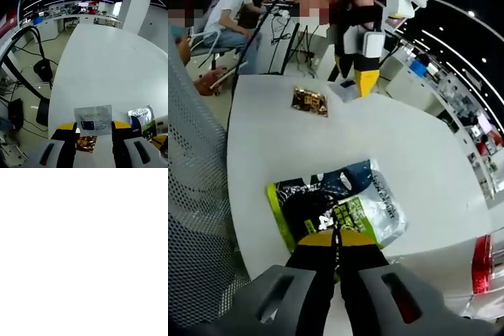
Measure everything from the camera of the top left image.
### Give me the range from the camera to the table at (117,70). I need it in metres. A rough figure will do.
0.26m

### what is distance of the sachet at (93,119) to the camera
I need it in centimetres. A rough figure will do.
11cm

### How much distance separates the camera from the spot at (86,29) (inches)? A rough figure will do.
20in

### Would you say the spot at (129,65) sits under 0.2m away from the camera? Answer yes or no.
No

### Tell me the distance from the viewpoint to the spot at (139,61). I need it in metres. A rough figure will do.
0.31m

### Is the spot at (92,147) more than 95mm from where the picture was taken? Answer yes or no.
Yes

